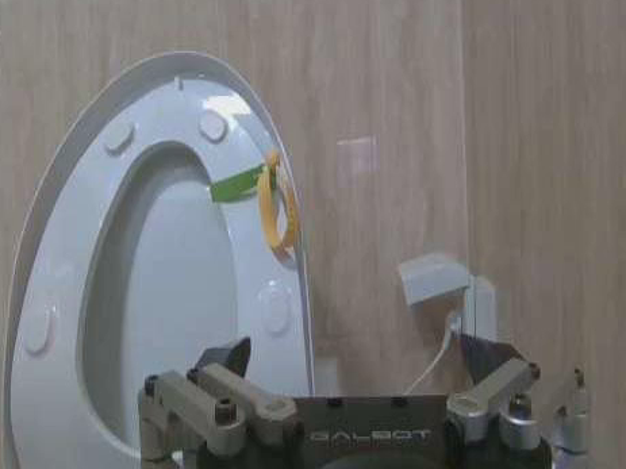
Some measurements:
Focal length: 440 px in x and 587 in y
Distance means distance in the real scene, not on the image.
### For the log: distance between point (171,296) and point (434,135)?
0.535 m

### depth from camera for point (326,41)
0.861 m

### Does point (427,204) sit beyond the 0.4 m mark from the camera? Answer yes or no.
Yes

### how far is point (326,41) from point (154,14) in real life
0.346 m

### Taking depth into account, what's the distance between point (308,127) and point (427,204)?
0.263 m

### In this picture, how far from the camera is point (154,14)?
0.879 m

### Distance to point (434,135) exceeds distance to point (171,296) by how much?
0.221 m

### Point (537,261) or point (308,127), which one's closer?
Point (537,261)

